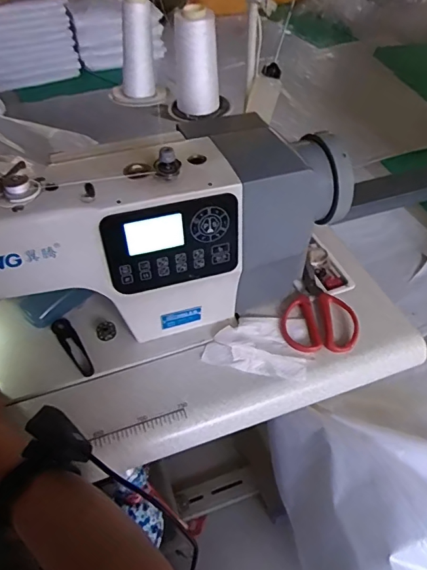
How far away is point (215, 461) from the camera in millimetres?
1199

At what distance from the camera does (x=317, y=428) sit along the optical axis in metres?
0.746

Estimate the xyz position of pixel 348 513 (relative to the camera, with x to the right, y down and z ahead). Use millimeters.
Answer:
(203, 344, 674)

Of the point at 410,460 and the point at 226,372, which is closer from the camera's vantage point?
the point at 226,372

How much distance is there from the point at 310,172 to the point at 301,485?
1.833ft

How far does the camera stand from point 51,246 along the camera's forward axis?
1.509 feet

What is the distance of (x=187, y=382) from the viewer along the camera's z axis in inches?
23.06

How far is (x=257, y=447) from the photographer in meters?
1.198

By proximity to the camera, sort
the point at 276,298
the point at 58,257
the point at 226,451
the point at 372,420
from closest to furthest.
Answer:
the point at 58,257 → the point at 276,298 → the point at 372,420 → the point at 226,451

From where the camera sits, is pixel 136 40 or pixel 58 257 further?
pixel 136 40

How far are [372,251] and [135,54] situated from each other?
132.8 cm

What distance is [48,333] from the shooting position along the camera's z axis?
2.158ft

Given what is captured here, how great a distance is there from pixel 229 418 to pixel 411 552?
12.96 inches

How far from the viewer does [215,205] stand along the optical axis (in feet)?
1.571

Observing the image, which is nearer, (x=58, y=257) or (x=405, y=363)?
(x=58, y=257)

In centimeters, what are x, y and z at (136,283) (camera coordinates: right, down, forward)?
(-8.8, -0.2, 51.0)

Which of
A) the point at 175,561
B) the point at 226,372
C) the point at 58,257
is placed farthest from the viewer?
the point at 175,561

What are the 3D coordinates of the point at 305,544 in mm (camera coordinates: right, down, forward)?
(163, 460, 791)

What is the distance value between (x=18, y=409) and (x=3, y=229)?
0.805 ft

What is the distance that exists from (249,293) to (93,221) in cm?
25.1

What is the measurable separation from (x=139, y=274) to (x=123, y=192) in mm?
94

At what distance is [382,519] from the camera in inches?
25.15

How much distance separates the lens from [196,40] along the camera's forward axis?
0.754 m
